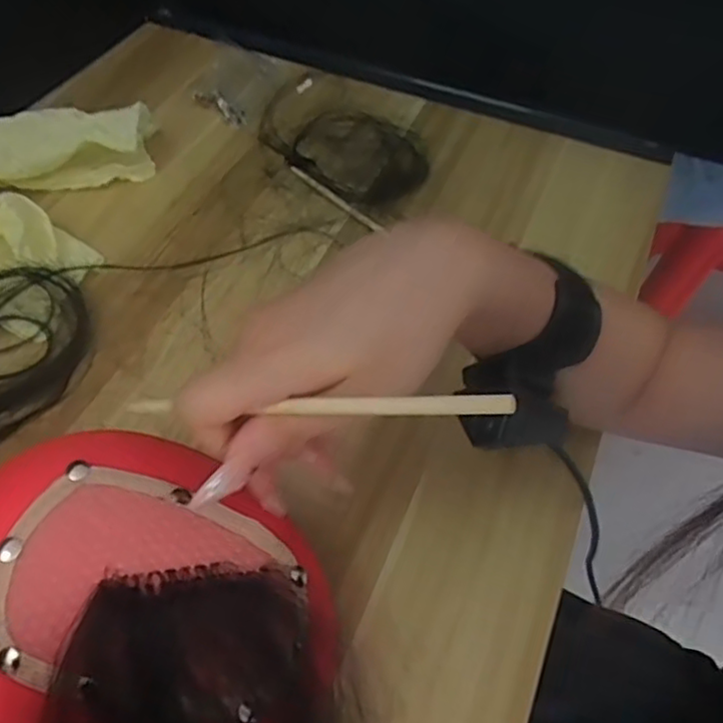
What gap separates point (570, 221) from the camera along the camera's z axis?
0.568 meters

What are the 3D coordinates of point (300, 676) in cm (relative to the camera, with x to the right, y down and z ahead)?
(-2.6, 13.4, 27.7)

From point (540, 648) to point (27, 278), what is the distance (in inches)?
16.42

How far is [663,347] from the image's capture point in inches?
13.89

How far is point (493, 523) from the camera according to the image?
400 mm

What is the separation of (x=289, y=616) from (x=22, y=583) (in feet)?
0.352

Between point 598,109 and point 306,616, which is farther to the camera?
point 598,109

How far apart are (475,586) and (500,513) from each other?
47 mm

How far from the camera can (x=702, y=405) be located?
1.161ft

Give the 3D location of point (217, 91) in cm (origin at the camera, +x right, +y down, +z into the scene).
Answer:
(-14.6, -27.5, 66.3)

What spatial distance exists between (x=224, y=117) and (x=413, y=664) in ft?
1.699

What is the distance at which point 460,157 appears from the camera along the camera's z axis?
0.583 meters

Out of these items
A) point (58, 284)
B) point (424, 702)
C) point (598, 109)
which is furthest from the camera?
point (598, 109)

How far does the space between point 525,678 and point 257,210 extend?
39.8 centimetres

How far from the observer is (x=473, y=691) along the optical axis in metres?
0.352

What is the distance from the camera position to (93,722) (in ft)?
0.804

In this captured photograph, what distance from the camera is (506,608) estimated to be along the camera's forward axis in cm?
38.1

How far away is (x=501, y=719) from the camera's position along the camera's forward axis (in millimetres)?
345

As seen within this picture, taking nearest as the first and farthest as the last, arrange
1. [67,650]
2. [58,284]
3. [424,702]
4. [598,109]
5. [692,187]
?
1. [67,650]
2. [424,702]
3. [58,284]
4. [598,109]
5. [692,187]

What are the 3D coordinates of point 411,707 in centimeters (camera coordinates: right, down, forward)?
(2.6, 18.1, 34.0)

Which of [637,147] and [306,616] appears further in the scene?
[637,147]

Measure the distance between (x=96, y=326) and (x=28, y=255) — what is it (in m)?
0.073

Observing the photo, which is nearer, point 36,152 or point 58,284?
point 58,284
